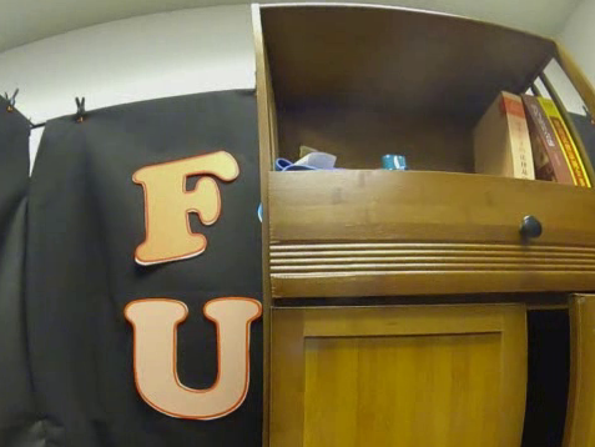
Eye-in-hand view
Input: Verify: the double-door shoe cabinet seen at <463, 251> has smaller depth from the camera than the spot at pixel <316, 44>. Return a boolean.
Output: true
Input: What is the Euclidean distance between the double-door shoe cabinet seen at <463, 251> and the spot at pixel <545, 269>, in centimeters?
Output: 11.1
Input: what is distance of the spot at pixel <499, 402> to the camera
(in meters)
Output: 0.354
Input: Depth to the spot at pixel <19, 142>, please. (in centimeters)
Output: 101.1
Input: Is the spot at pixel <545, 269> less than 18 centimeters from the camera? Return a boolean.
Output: false
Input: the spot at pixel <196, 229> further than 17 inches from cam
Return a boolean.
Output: true
